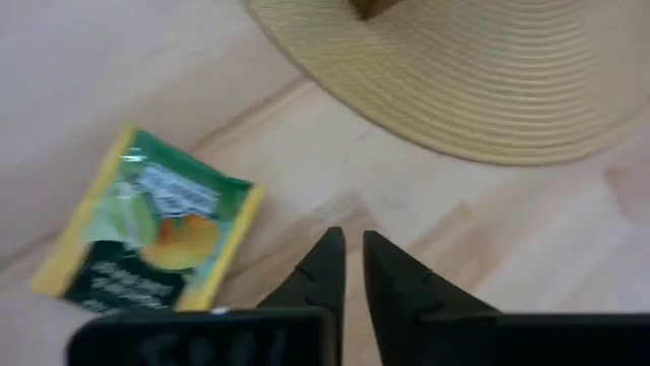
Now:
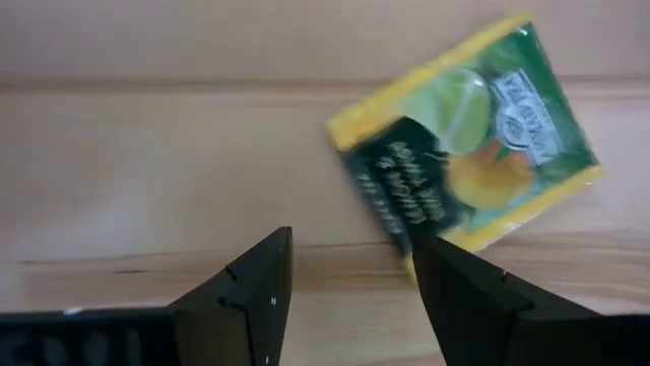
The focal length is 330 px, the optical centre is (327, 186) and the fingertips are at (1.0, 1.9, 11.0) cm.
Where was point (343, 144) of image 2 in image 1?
[55, 289]
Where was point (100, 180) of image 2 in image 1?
out of view
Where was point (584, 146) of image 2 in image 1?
[232, 182]
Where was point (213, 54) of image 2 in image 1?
out of view
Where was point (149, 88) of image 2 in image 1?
out of view
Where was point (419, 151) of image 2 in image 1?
[118, 259]
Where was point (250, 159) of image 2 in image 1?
out of view
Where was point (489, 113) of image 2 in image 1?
[148, 204]
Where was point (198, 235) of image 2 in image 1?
out of view
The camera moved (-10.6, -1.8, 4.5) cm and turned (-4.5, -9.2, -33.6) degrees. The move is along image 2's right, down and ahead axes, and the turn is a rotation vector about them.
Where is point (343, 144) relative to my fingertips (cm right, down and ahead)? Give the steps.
Same point in image 1: (55, 289)
Lens distortion: small
Corrected for the turn = (55, 289) rotated by (4.5, 9.2, 33.6) degrees = (130, 119)
Parallax in x = 130 − 343 = -213 px
Pixels from centre = 130 − 327 = -197 px
Depth = (focal length × move right − pixels from centre × move ahead) / parallax = (330 × (-10.6) − (-197) × 4.5) / (-213) = (-3498 − (-886.5)) / (-213) = -2611.5 / (-213) = 12.3 cm
Right of the camera = (x − centre x) × depth / focal length = (343 − 327) × 12.3 / 330 = 0.6 cm
Down from the camera = (y − centre y) × depth / focal length = (144 − 186) × 12.3 / 330 = -1.6 cm
From the fingertips = (right, down, depth) − fingertips = (0.6, -1.6, 12.3) − (1.0, 1.9, 11.0) = (-0.4, -3.5, 1.3) cm
Between the fingers? no
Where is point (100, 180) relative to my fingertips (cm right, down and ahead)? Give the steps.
Same point in image 1: out of view, so can't triangulate
Estimated depth ≈ 11.5 cm
Right of the camera = (x − centre x) × depth / focal length = (100 − 327) × 11.5 / 330 = -7.9 cm
Down from the camera = (y − centre y) × depth / focal length = (180 − 186) × 11.5 / 330 = -0.2 cm
From the fingertips = (right, down, depth) − fingertips = (-7.9, -0.2, 11.5) − (1.0, 1.9, 11.0) = (-8.9, -2.1, 0.5) cm
Between the fingers? no
